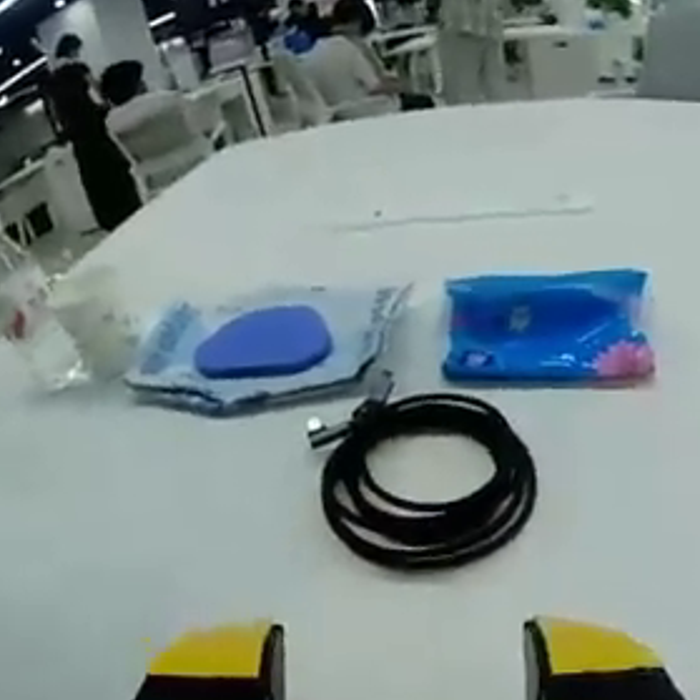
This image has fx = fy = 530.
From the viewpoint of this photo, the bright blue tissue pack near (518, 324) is 33.2 centimeters away.
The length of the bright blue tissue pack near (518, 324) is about 12.3 centimeters.
